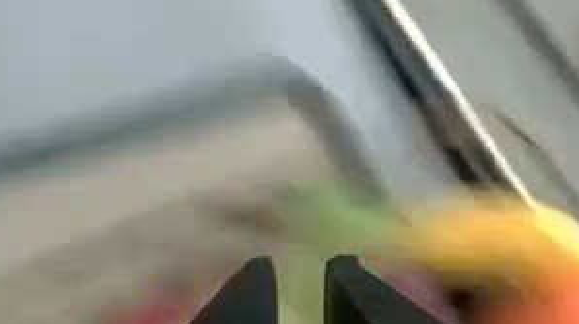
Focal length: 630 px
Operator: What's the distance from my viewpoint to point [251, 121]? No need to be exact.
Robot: Somewhere near 39 centimeters.
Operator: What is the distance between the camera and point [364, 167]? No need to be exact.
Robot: 39 centimeters from the camera.
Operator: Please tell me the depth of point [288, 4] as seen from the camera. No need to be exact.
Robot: About 43 centimeters from the camera.
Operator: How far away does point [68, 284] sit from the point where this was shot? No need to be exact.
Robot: 32 centimeters from the camera.
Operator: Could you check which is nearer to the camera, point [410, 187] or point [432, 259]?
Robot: Point [432, 259], by the look of it.
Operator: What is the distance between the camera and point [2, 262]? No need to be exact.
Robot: Roughly 32 centimeters from the viewpoint.
